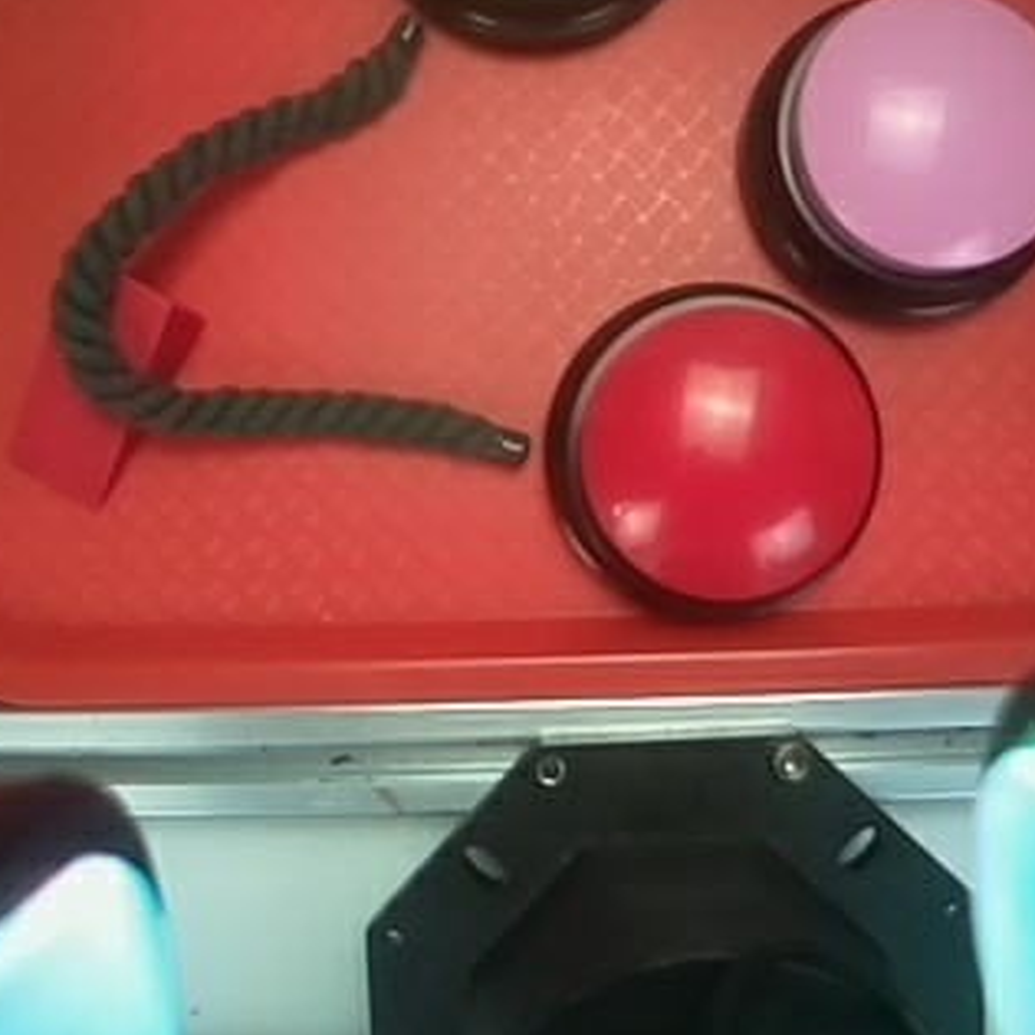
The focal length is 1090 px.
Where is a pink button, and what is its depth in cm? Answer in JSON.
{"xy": [931, 129], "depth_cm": 25.9}
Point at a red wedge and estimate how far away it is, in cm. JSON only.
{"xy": [77, 441], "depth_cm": 28.1}
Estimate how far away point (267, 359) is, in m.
0.289
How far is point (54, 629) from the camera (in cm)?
28.3
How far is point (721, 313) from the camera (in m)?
0.262
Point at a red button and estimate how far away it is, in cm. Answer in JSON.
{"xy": [724, 451], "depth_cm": 25.9}
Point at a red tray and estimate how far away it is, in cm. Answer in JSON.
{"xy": [244, 570], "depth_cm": 28.7}
